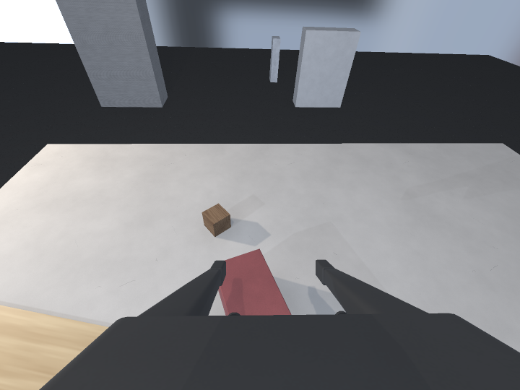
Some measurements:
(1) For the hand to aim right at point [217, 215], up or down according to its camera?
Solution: Camera frame says up.
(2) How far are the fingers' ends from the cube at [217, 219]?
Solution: Close to 15.3 cm.
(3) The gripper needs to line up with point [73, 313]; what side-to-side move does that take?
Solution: 19.6 cm to the left, more or less.
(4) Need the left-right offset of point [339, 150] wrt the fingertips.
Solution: Probably 15.6 cm to the right.
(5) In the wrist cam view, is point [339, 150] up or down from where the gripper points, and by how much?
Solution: Target offset 14.0 cm up.
